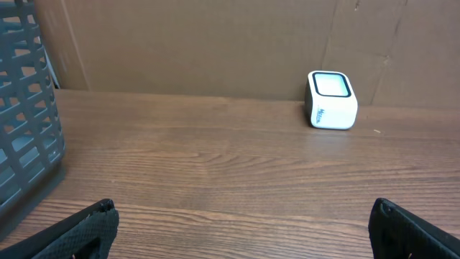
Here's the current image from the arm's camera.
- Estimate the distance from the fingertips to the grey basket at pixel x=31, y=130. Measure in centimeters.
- 29.0 cm
